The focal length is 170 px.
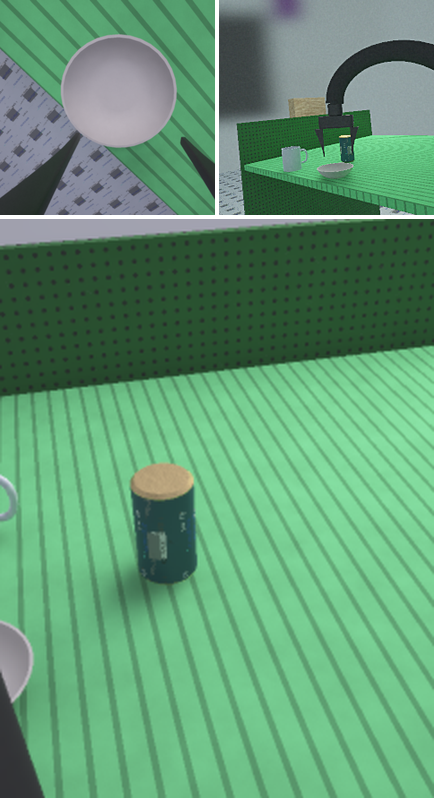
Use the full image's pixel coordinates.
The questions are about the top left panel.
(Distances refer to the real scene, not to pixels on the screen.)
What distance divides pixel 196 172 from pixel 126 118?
144mm

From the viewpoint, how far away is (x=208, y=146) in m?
0.246

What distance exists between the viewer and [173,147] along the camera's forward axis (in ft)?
0.831

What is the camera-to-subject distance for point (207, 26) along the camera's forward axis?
198mm

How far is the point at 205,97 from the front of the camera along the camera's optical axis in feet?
0.737

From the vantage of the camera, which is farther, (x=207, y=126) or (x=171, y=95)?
(x=207, y=126)

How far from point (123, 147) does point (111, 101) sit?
79 mm

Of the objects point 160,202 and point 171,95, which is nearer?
point 171,95

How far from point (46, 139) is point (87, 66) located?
115.0cm

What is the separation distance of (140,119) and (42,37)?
0.169 meters

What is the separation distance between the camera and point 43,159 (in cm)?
130.6

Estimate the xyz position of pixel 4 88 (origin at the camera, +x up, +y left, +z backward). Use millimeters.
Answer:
(124, 681, -1162)

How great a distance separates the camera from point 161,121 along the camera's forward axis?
0.693ft

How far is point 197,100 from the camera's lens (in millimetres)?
227

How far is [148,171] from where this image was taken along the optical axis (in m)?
0.271

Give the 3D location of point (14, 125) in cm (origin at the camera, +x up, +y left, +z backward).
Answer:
(-12.6, 66.3, -124.1)
